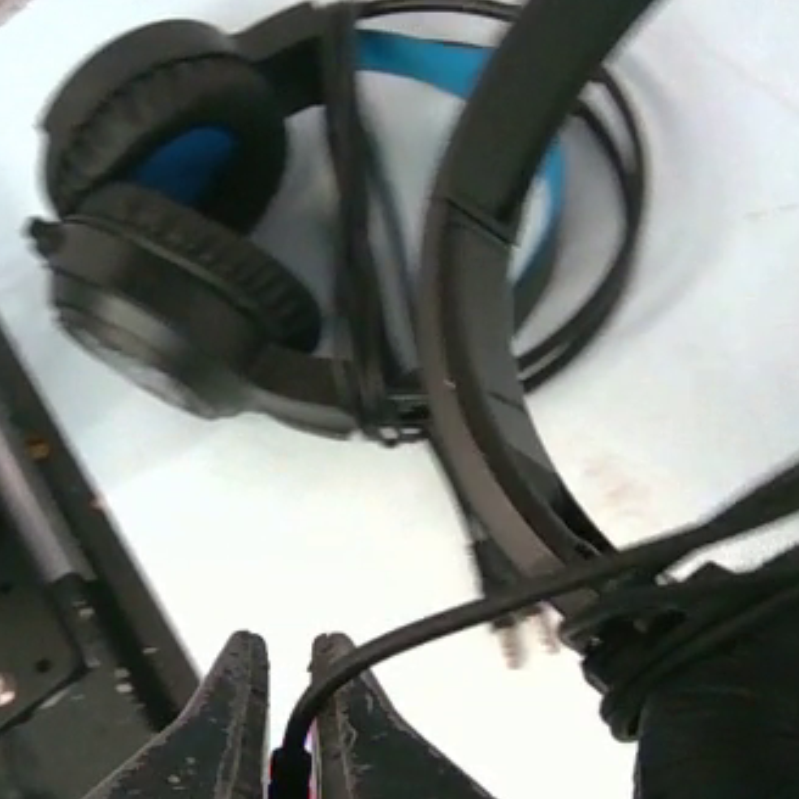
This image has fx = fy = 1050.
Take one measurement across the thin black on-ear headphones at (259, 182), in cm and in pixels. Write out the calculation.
Physical span ≈ 16.0 cm
Edge pixels: (223, 416), (286, 12)
Apparent span = sqrt((286 - 223)^2 + (416 - 12)^2) = 409 px
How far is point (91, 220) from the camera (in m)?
0.358
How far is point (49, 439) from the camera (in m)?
0.464
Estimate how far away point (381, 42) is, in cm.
40.1
